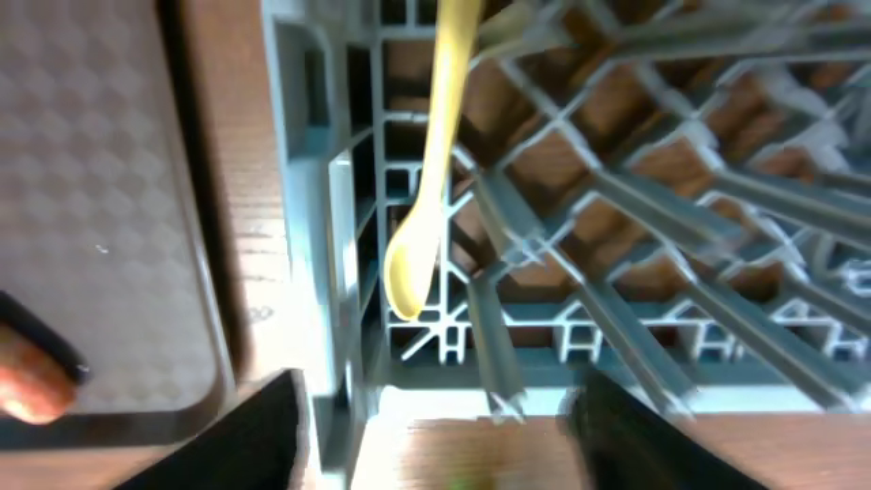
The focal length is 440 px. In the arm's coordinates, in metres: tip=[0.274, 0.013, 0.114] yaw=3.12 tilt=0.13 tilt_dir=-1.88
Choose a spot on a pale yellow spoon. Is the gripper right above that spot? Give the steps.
Pale yellow spoon: at (413, 247)
Where the gripper would land: (424, 257)
Gap right in the image ≈ -0.005 m
Gap up in the image ≈ 0.005 m
Image right, in the arm's axes = (cos(yaw), sin(yaw)) = (cos(3.12), sin(3.12)) = (-1.000, 0.022)
Image up, in the arm's axes = (-sin(yaw), cos(yaw)) = (-0.022, -1.000)
Move = gap right × image right + gap up × image up = -0.005 × (-1.000, 0.022) + 0.005 × (-0.022, -1.000) = (0.005, -0.005) m
New position = tip + move = (0.274, 0.013) + (0.005, -0.005) = (0.279, 0.008) m
Distance to move = √(0.005² + (-0.005)²) = 0.007 m
Lined up (within 0.02 m)? 0.007 < 0.02, so yes
